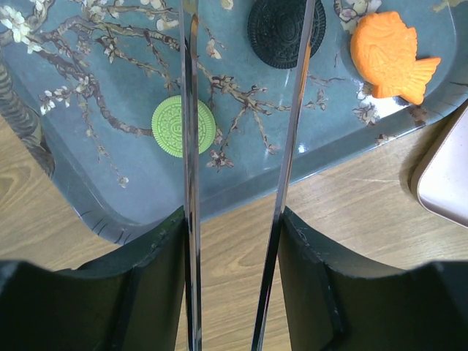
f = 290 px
Q1. Which of the black disc cookie at <281, 25> or the orange fish cookie at <391, 55> could be slid right, as the camera sees it, without getting any closer to the other?
A1. the orange fish cookie

Q2. If you read the image row by row starting at the bottom edge, which of the green disc cookie at <167, 127> or the black disc cookie at <281, 25> comes up first?
A2. the green disc cookie

Q3. If sunlight bounced off a mirror at the green disc cookie at <167, 127> and landed on the orange fish cookie at <391, 55>, which way in the frame would the reflected light travel, right or left?
A3. right

Q4. From the camera's viewpoint, should the green disc cookie at <167, 127> be moved left or right to close the sideways gap to the black disc cookie at <281, 25>?
A4. right

Q5. Taking image rows numbered from the bottom, is the row of the black disc cookie at <281, 25> minus the row of the green disc cookie at <167, 127> negative or positive?
A5. positive

